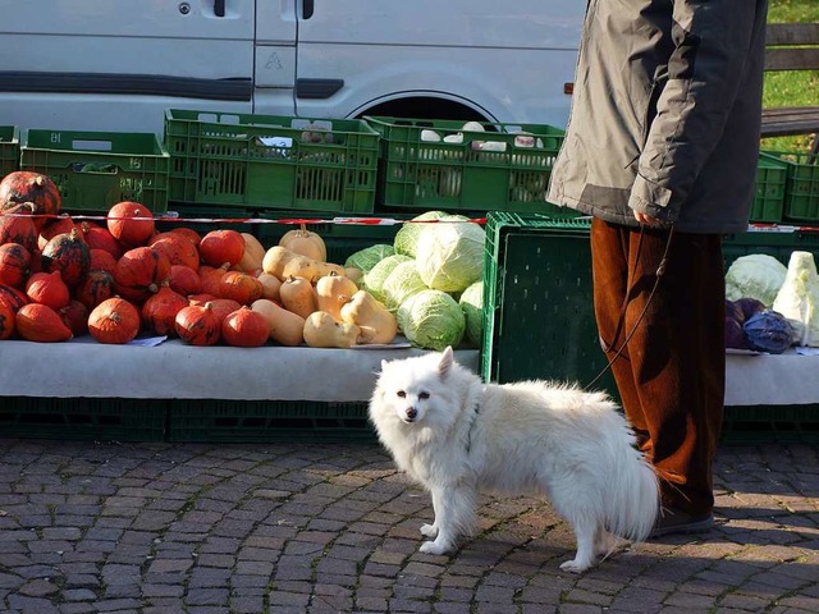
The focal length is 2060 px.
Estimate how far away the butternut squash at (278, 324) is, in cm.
986.2
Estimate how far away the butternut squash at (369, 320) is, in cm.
992.7
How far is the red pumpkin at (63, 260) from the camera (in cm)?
986.2
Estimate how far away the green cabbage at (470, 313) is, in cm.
1010.9
